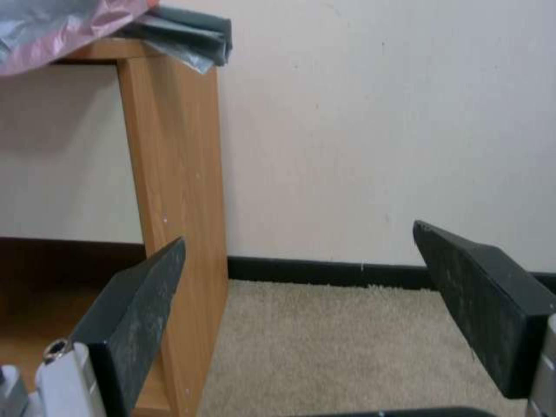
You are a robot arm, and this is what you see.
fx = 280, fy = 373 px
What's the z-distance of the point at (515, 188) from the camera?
Estimated at 73 cm.
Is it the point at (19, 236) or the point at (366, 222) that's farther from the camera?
Looks like the point at (366, 222).
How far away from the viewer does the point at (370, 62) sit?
63 cm, roughly.
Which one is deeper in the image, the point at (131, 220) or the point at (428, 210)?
The point at (428, 210) lies farther out.
